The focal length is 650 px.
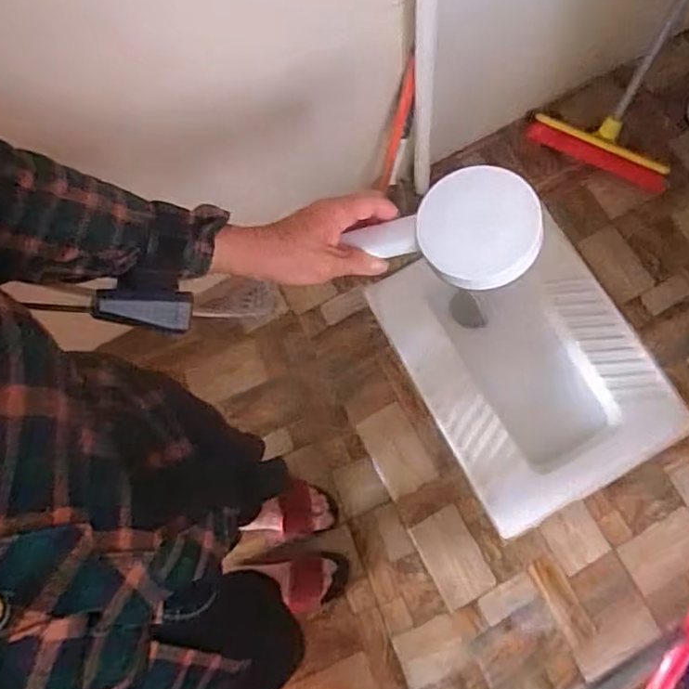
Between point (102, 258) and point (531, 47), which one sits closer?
point (102, 258)

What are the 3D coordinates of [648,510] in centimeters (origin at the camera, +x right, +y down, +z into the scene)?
(54.5, 28.8, 117.7)

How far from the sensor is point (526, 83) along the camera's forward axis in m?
1.209

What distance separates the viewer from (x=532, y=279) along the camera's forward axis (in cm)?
128.1

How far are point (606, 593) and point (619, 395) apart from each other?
13.52 inches

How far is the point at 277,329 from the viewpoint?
4.444ft

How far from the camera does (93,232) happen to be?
0.455 metres

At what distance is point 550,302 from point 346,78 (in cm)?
62.8

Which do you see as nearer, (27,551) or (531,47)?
(27,551)

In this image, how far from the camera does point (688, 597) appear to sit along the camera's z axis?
3.767 feet

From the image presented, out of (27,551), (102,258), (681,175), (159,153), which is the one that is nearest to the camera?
(27,551)

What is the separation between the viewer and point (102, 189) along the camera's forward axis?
1.499 ft

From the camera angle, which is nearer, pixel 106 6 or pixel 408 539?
pixel 106 6

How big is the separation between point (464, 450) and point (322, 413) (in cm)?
27.9

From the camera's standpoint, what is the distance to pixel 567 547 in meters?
1.175

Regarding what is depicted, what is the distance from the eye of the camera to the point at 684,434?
119.4 centimetres

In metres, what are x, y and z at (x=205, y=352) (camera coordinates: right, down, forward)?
(-0.279, 0.006, 1.377)

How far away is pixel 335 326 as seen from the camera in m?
1.311

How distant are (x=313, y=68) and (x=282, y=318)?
589 mm

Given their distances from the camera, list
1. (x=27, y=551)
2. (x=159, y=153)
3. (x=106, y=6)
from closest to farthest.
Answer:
1. (x=27, y=551)
2. (x=106, y=6)
3. (x=159, y=153)

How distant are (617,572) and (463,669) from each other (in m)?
0.314

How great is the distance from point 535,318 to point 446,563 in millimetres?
487

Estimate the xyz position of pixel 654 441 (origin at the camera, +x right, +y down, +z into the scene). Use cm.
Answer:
(57.1, 17.2, 119.4)
